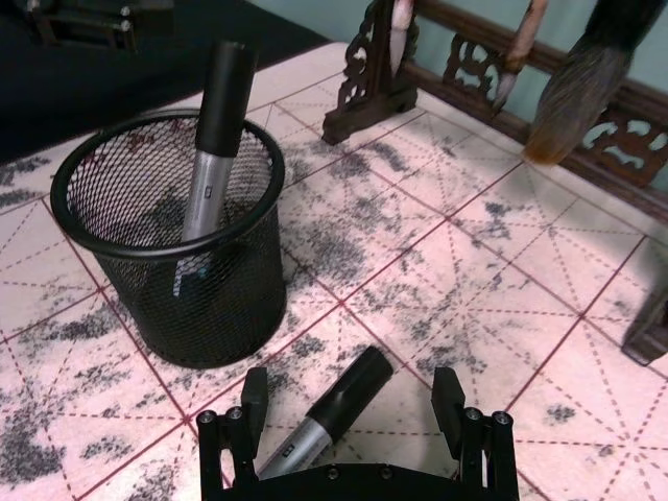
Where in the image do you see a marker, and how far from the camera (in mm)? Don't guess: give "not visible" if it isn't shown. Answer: <331, 409>, 183mm
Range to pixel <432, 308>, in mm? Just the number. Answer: 237
